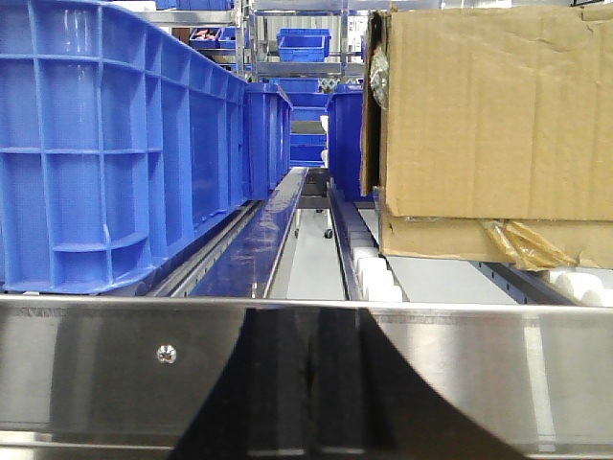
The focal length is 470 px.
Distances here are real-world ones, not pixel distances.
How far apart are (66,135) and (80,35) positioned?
2.14 inches

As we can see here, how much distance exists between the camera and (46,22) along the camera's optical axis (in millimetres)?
250

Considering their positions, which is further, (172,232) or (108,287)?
(172,232)

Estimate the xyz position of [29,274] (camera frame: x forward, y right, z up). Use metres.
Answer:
(0.278, -0.162, -0.035)

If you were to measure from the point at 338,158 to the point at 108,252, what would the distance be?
492mm

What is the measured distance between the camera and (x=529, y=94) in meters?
0.357

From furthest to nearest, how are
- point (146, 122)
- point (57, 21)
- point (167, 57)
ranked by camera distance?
point (167, 57), point (146, 122), point (57, 21)

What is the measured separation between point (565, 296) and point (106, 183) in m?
0.313

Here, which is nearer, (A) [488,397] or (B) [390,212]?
(A) [488,397]

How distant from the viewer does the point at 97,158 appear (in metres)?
0.272

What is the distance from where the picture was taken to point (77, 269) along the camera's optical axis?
0.276 metres

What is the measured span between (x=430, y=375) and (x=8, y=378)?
20.7 centimetres

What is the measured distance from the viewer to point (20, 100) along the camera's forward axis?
26.0cm

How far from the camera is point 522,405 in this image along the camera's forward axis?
0.227m

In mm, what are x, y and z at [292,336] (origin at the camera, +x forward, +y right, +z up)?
(93, -3, -24)

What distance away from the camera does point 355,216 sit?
1.951 feet

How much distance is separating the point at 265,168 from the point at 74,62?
0.463m

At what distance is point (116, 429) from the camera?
0.222m

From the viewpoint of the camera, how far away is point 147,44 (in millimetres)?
302

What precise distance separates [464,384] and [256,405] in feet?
0.611

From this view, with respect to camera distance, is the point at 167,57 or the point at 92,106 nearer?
the point at 92,106

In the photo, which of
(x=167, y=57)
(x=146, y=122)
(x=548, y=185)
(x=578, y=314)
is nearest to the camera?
(x=578, y=314)

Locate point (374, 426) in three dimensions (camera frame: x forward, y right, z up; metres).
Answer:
(0.072, 0.011, -0.032)
